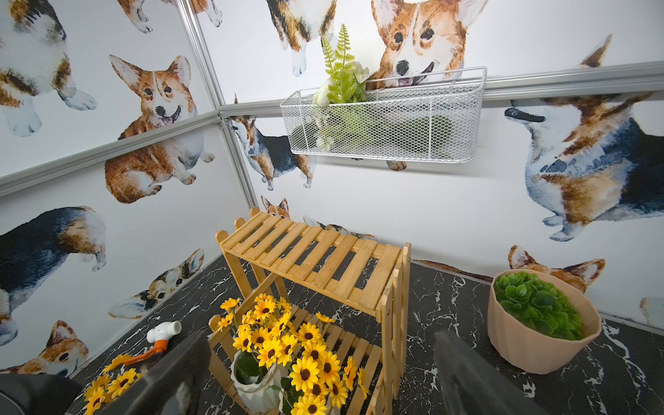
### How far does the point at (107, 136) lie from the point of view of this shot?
approx. 58.7cm

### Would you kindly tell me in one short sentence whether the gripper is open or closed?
The gripper appears to be open.

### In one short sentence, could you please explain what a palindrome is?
A palindrome is a word or phrase that reads the same forwards and backwards.

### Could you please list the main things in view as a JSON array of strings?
["wooden slatted rack", "yellow flowers", "white pot", "beige pot with green plant", "white wire mesh basket", "green fern-like plant", "orange and white object", "wall covering with corgi pictures", "black marble-patterned surface"]

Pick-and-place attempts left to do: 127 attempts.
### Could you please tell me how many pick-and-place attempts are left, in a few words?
127 attempts.

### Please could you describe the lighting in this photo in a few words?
Bright and fairly even.

